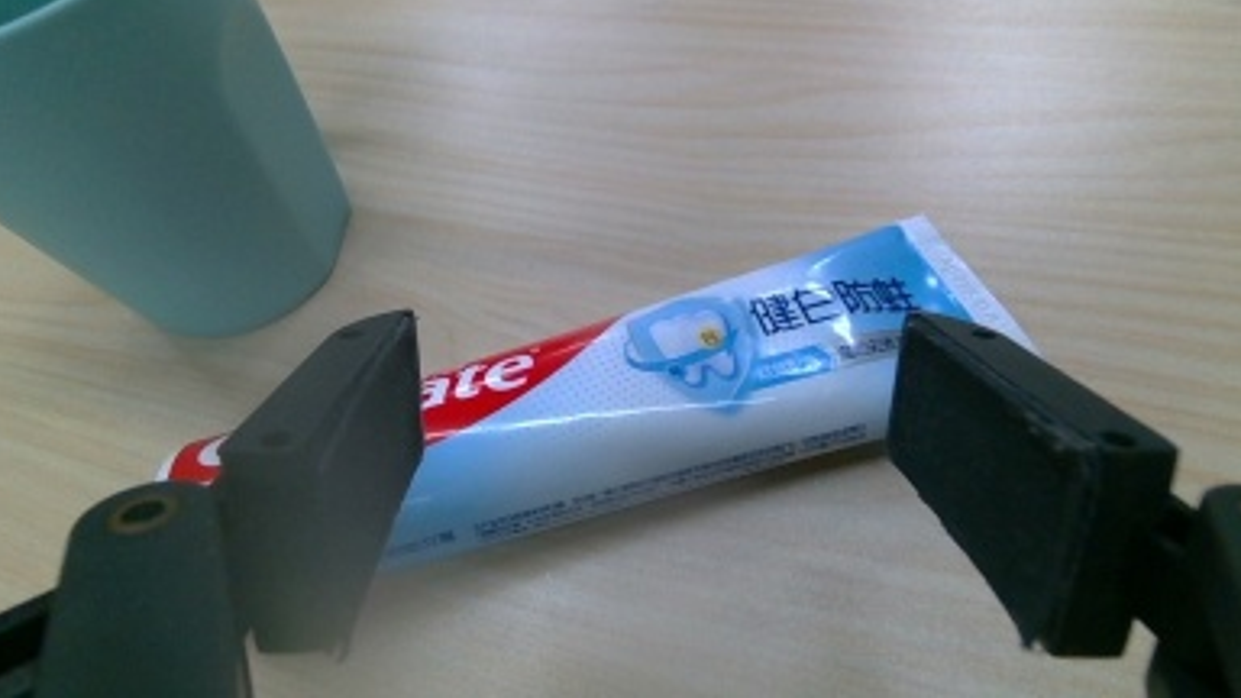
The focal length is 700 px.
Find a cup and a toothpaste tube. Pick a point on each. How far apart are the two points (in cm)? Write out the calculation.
Cup: pixel (111, 124), depth ≈ 14.4 cm
Toothpaste tube: pixel (725, 382), depth ≈ 14.7 cm
Offset in the image plane ≈ 13.8 cm
Depth offset = 14.7 − 14.4 = 0.3 cm
Distance = √(offset in the image plane² + depth offset²) = √(13.8² + 0.3²) = 13.8 cm
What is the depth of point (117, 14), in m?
0.133
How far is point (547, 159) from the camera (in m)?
0.232
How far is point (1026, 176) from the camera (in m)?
0.197
